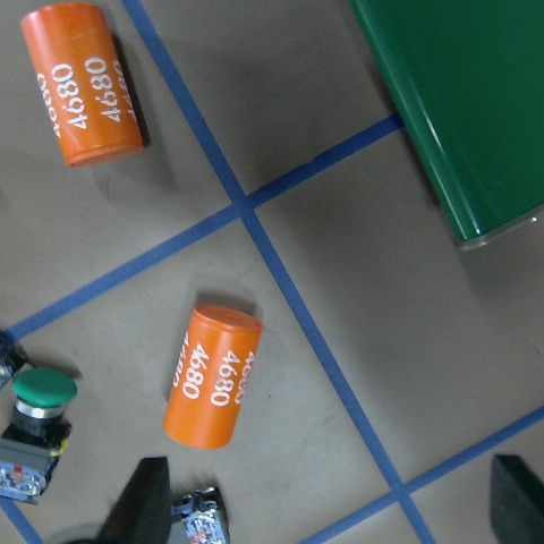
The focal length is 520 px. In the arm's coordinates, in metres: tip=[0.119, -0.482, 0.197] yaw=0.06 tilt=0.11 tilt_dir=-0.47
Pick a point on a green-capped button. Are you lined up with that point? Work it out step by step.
Green-capped button: pixel (43, 388)
Spot straight below the gripper: (282, 311)
Gap right in the picture ≈ -0.149 m
Gap up in the picture ≈ -0.037 m
Picture right, in the arm's axes = (cos(yaw), sin(yaw)) = (cos(0.06), sin(0.06)) = (0.998, 0.060)
Picture up, in the arm's axes = (-sin(yaw), cos(yaw)) = (-0.060, 0.998)
Move = gap right × picture right + gap up × picture up = -0.149 × (0.998, 0.060) + (-0.037) × (-0.060, 0.998) = (-0.146, -0.046) m
New position = tip + move = (0.119, -0.482) + (-0.146, -0.046) = (-0.027, -0.528) m
Distance to move = √((-0.146)² + (-0.046)²) = 0.153 m
Lined up (within 0.02 m)? 0.153 ≥ 0.02, so no
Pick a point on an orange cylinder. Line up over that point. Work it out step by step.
Orange cylinder: pixel (81, 78)
Spot straight below the gripper: (282, 311)
Gap right in the picture ≈ -0.111 m
Gap up in the picture ≈ 0.142 m
Picture right, in the arm's axes = (cos(yaw), sin(yaw)) = (cos(0.06), sin(0.06)) = (0.998, 0.060)
Picture up, in the arm's axes = (-sin(yaw), cos(yaw)) = (-0.060, 0.998)
Move = gap right × picture right + gap up × picture up = -0.111 × (0.998, 0.060) + 0.142 × (-0.060, 0.998) = (-0.119, 0.135) m
New position = tip + move = (0.119, -0.482) + (-0.119, 0.135) = (0.000, -0.347) m
Distance to move = √((-0.119)² + 0.135²) = 0.180 m
Lined up already (within 0.02 m)? 0.180 ≥ 0.02, so no
